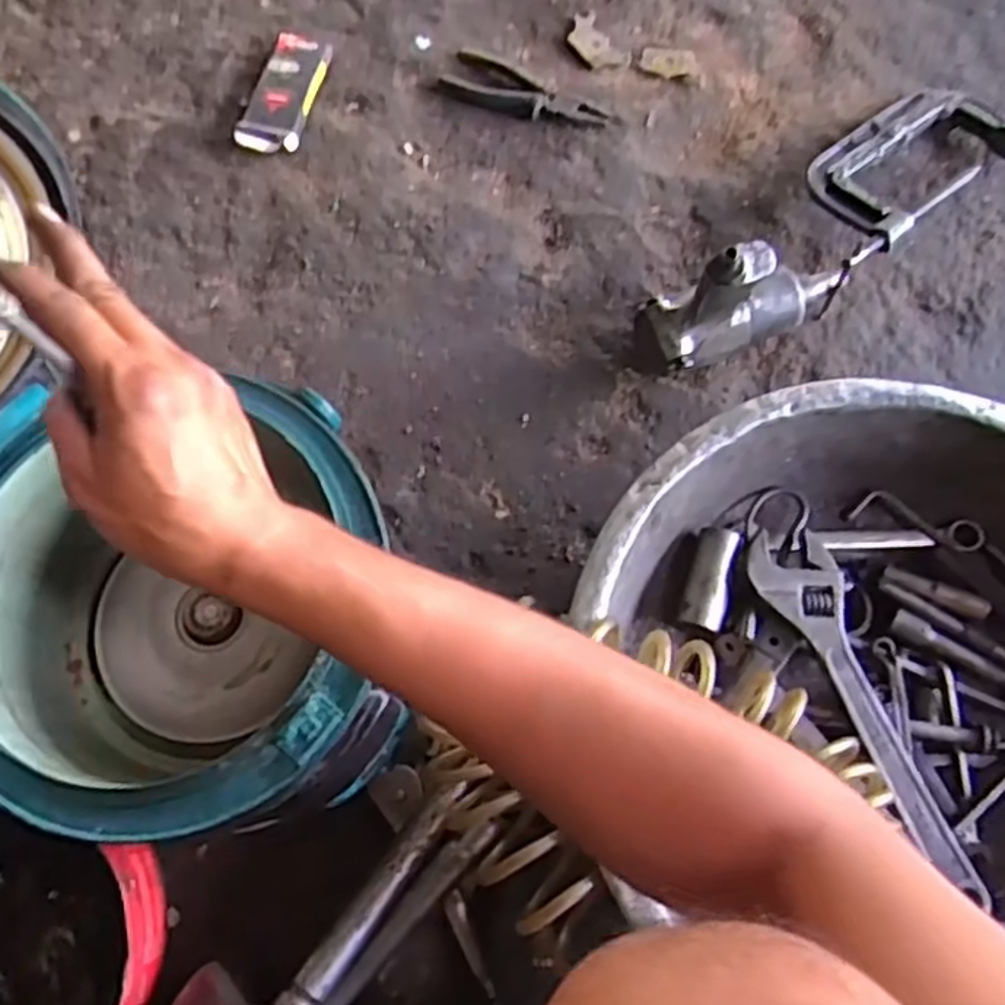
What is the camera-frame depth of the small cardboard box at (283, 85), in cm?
88.2
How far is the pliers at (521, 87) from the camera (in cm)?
88.9
